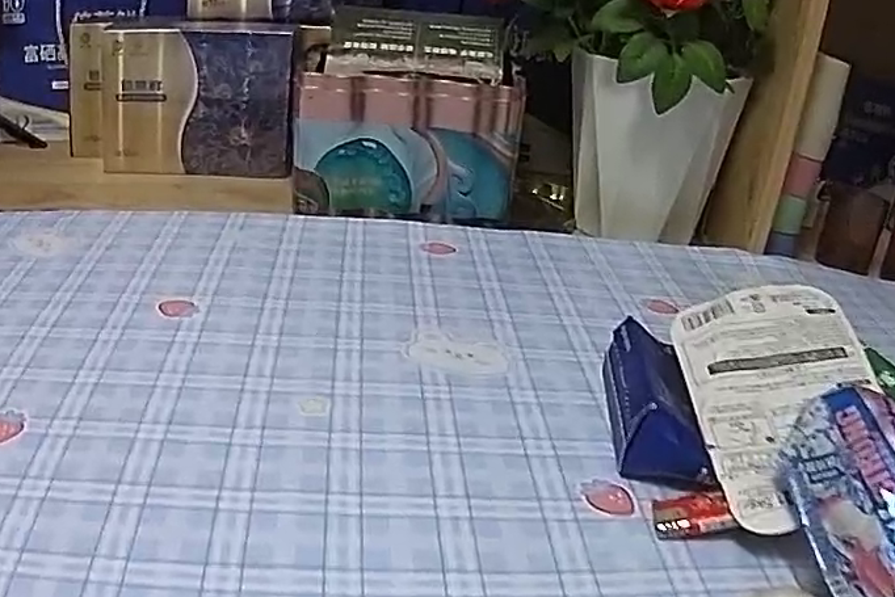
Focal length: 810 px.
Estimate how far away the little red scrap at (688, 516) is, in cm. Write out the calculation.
Physical size ≈ 3.8 cm
Opposite edges: (651, 522), (729, 510)
Apparent size = √((729 - 651)² + (522 - 510)²) = 79 px
Depth = focal length × physical size / apparent size = 810 × 3.8 / 79 = 39.0 cm
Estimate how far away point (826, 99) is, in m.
0.722
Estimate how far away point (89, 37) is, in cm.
72.8
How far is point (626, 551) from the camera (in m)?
0.376
